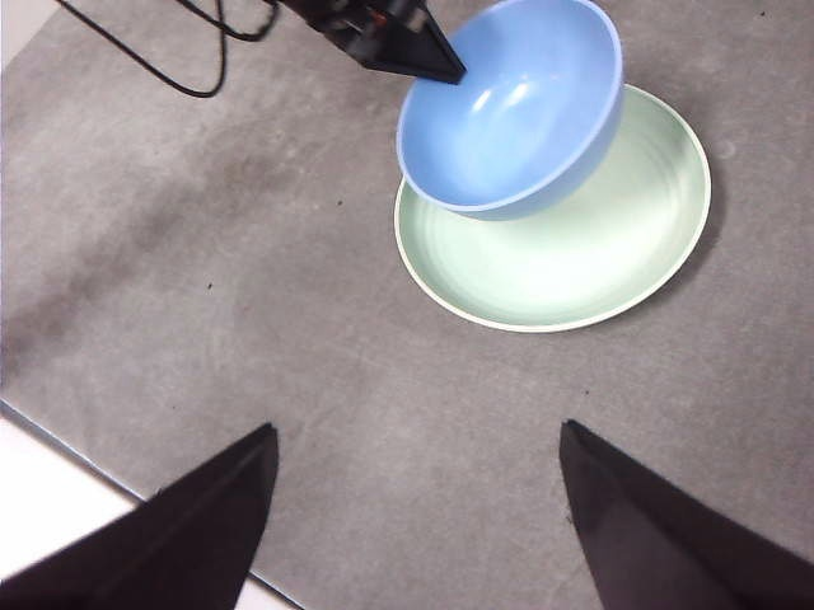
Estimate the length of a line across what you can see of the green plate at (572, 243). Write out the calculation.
Physical size ≈ 19.0 cm
Opposite edges: (418, 284), (707, 166)
Apparent size = √((707 − 418)² + (284 − 166)²) = 312 px
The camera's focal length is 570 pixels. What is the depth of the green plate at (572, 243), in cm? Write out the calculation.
Distance from the camera = focal length × physical size / apparent size = 570 × 19.0 / 312 = 34.7 cm
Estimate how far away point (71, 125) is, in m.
0.613
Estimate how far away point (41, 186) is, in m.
0.580
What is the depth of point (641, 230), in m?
0.368
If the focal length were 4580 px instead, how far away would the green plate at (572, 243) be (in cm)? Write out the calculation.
Distance from the camera = focal length × physical size / apparent size = 4580 × 19.0 / 312 = 278.9 cm
